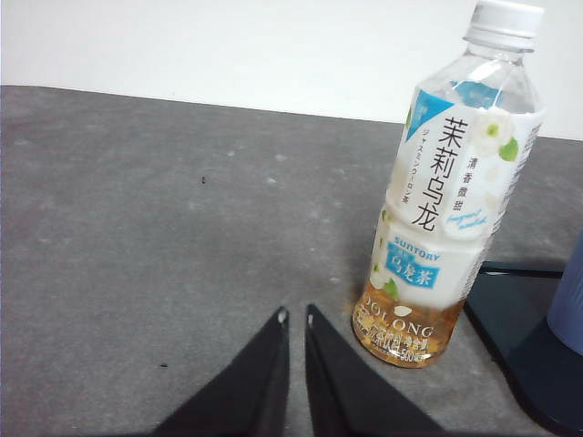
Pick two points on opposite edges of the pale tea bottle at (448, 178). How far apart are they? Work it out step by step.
Actual span: about 6.0 cm
Edges: (395, 157), (508, 203)
Span in the image = sqrt((508 - 395)^2 + (203 - 157)^2) = 122 px
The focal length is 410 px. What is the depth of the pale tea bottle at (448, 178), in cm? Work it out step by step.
Depth = focal length * actual span / span in the image = 410 * 6.0 / 122 = 20.2 cm
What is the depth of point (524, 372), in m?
0.277
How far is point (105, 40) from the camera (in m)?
0.636
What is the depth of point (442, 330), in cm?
25.2
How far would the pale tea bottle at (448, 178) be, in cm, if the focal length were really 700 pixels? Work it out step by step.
Depth = focal length * actual span / span in the image = 700 * 6.0 / 122 = 34.4 cm
